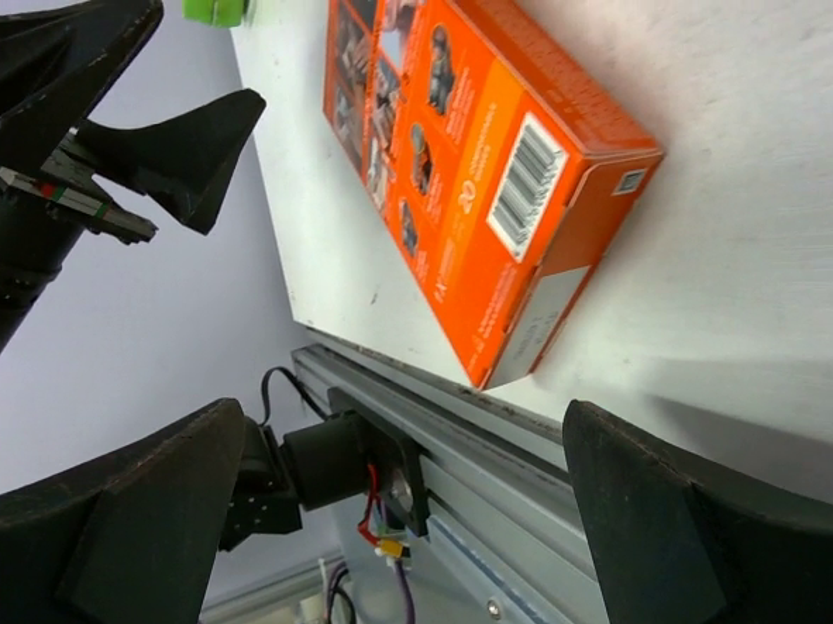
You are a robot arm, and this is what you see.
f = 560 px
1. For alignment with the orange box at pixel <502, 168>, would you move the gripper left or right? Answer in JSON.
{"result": "right"}
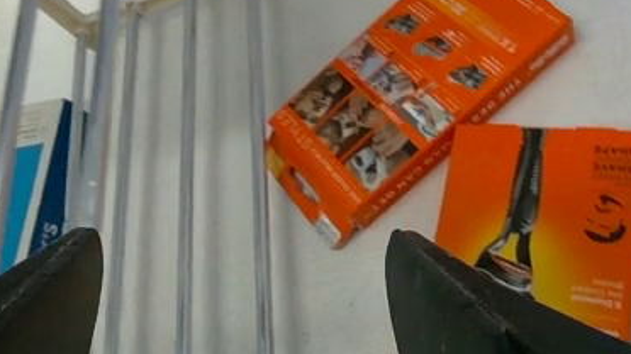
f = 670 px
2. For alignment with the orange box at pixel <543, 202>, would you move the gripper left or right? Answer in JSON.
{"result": "right"}
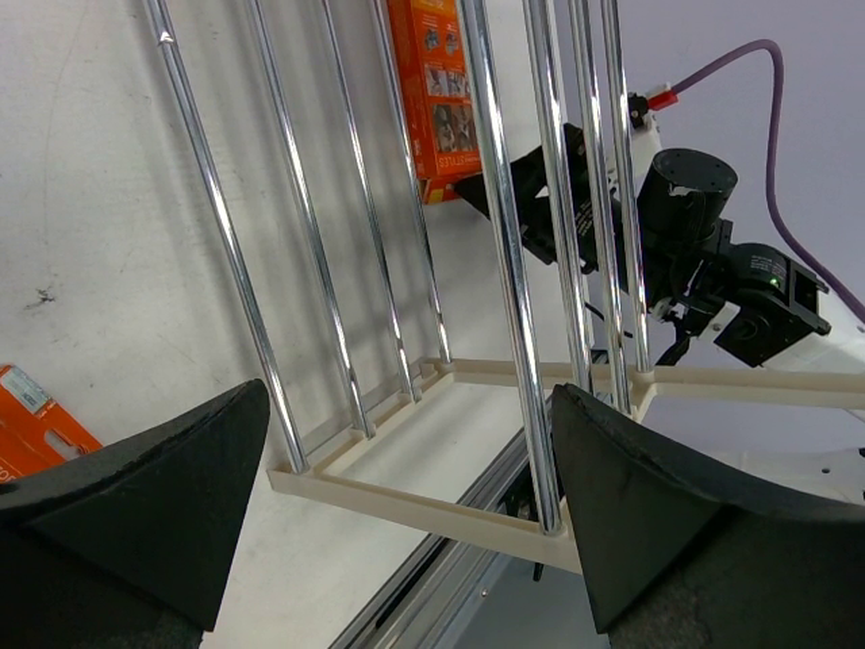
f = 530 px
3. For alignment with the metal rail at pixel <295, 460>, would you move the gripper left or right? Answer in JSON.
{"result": "left"}
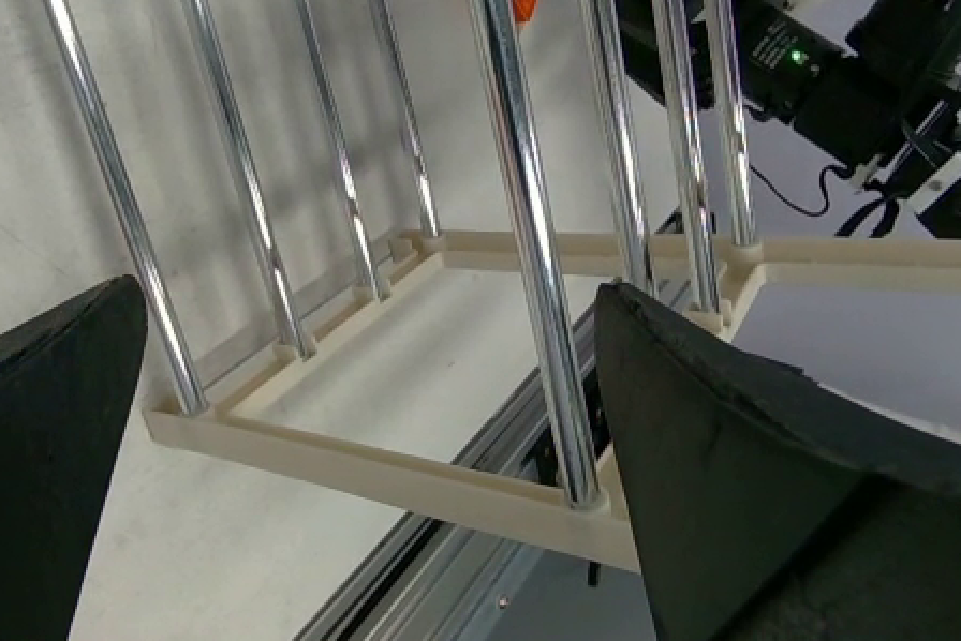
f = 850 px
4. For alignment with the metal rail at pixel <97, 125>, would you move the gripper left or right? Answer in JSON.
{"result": "left"}
